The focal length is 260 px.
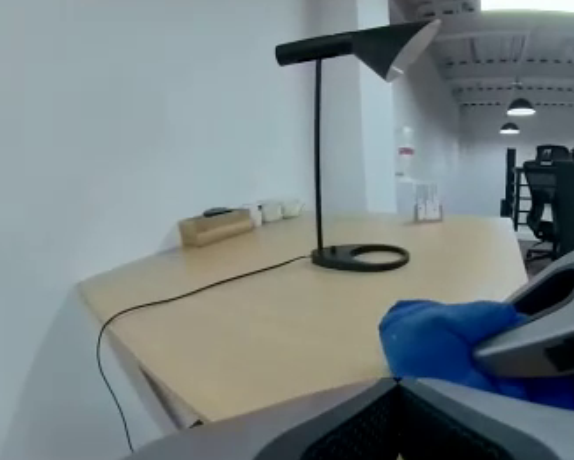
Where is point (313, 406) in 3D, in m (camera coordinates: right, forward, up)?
(0.005, 0.083, -0.061)

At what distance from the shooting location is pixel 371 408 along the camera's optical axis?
77 millimetres

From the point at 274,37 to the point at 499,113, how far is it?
4.349m

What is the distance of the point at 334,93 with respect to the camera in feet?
4.687

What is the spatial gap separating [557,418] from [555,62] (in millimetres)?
5338

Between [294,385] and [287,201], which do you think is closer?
[294,385]

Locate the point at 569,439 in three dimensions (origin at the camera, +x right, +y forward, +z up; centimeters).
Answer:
(6.5, 2.8, -5.4)

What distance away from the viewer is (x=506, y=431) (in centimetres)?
4.2

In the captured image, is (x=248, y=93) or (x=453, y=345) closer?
(x=453, y=345)

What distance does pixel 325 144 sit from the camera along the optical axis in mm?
1518

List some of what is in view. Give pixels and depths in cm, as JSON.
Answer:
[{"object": "cloth", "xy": [443, 336], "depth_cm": 14.8}]

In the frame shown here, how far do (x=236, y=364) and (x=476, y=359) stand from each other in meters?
0.243

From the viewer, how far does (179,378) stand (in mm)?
273

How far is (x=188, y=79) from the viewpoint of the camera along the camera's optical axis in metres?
0.953

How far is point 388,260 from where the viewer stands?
0.510 m

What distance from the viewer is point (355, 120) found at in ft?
4.564

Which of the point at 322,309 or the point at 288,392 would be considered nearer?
the point at 288,392

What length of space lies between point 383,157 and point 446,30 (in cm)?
245.8
